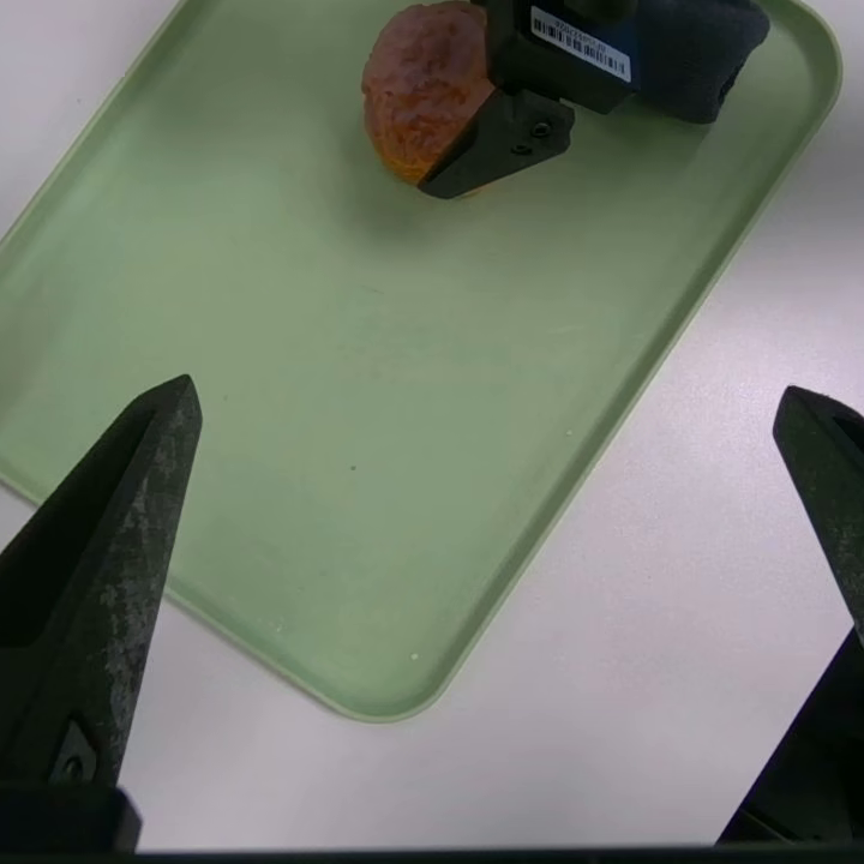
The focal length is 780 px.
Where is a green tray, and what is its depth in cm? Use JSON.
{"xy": [418, 340], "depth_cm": 35.1}
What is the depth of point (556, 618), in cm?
34.7
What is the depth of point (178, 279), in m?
0.35
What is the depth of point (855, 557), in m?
0.10
